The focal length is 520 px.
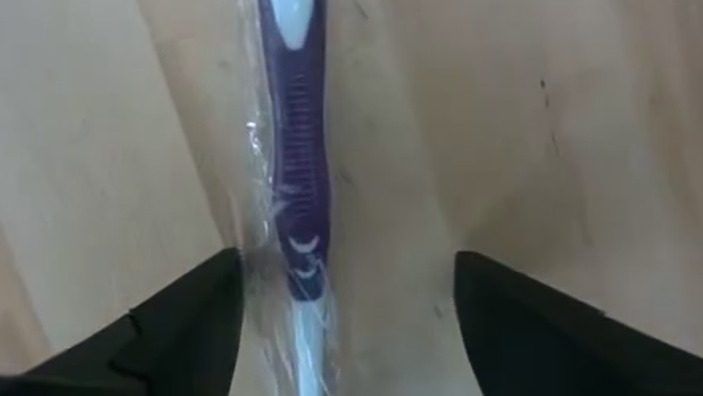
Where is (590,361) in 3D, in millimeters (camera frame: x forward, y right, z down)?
(68, 30, 20)

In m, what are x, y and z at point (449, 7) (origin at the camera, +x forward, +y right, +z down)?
(0.102, 0.019, -0.038)

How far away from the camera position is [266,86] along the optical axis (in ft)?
0.34

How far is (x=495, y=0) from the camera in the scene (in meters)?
0.10

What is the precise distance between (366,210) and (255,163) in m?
0.03

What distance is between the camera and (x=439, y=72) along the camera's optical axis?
0.343 ft

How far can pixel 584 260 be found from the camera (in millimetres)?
113

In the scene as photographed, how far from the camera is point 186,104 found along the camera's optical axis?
10.3 centimetres

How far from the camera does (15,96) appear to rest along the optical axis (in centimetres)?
9.8

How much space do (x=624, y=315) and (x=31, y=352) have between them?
0.417 feet

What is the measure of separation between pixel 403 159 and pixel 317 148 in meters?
0.02

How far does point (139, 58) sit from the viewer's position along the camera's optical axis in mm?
100

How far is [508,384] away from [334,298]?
0.128ft

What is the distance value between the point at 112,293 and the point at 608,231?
0.344ft

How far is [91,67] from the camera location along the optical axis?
9.9cm

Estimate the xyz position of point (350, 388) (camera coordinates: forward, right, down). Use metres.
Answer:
(0.114, 0.000, 0.042)

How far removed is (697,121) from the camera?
0.11 m

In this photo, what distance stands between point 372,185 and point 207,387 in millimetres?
51
